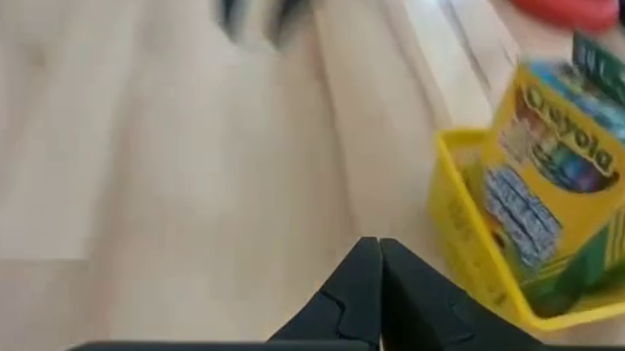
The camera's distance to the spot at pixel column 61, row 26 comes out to 31.8 cm.
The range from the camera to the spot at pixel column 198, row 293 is 21.4 cm.
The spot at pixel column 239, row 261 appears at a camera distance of 22.8 cm.
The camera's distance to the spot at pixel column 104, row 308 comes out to 20.3 cm.
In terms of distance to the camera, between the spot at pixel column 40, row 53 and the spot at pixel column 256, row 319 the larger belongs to the spot at pixel column 40, row 53.
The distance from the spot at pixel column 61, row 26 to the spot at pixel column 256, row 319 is 25.2 cm.
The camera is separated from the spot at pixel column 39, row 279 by 20.6 cm.
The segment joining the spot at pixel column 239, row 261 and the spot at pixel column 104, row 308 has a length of 6.4 cm.
